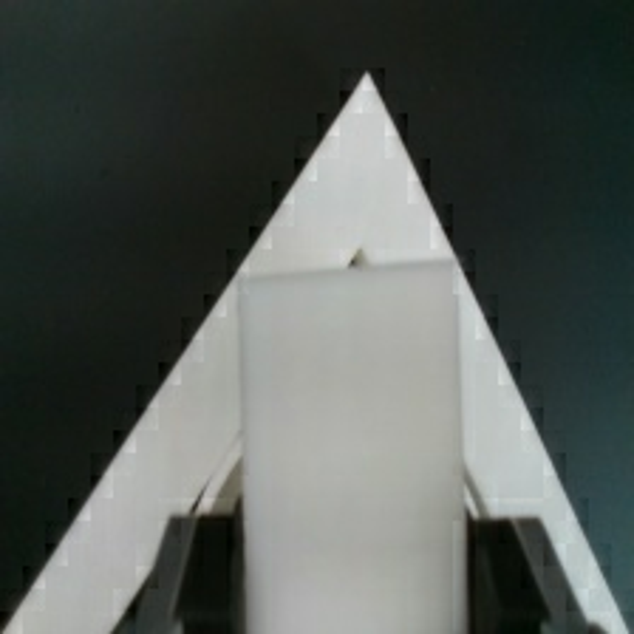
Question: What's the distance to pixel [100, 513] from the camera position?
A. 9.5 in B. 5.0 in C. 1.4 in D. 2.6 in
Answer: B

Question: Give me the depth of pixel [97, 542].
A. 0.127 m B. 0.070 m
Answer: A

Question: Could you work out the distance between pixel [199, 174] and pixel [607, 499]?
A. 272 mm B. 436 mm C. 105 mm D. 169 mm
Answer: D

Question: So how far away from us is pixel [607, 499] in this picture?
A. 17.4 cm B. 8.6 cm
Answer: A

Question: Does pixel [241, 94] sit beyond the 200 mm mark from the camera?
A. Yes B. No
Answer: B

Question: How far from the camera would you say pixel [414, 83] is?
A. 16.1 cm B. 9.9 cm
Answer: A

